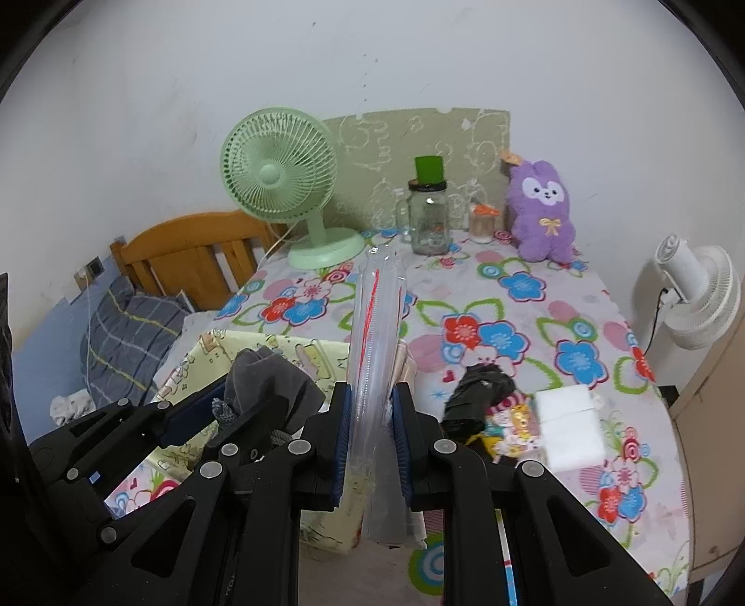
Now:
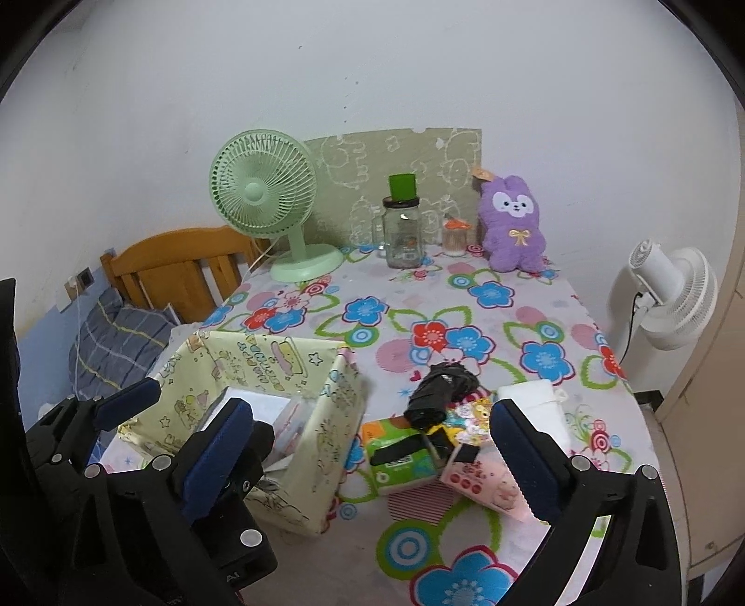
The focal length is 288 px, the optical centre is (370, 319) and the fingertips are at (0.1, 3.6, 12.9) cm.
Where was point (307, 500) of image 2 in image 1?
[341, 525]
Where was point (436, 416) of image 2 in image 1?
[475, 427]
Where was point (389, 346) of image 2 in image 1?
[419, 342]
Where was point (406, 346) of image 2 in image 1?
[437, 342]
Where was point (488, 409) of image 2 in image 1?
[526, 417]
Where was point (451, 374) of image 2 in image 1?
[491, 380]
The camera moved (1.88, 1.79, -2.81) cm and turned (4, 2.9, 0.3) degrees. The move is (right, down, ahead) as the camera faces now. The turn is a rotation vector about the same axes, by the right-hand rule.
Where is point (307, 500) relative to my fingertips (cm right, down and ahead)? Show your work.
Same point in image 1: (341, 525)
Lens distortion: too large to triangulate
Depth by eye ≈ 16.7 cm
Right of the camera ≈ -4.4 cm
Down from the camera ≈ 12.5 cm
Offset = (right, down, depth) − fingertips = (-4.4, 12.5, 16.7) − (0.1, 3.6, 12.9) = (-4.5, 8.9, 3.8) cm
Would closing now pinch that exact spot? no
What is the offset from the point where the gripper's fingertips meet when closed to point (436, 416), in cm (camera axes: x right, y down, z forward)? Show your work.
Same point in image 1: (475, 427)
Lens distortion: too large to triangulate
Depth by eye ≈ 24.4 cm
Right of the camera ≈ 6.0 cm
Down from the camera ≈ 8.8 cm
Offset = (right, down, depth) − fingertips = (6.0, 8.8, 24.4) − (0.1, 3.6, 12.9) = (5.9, 5.2, 11.5) cm
Would closing now pinch that exact spot? no
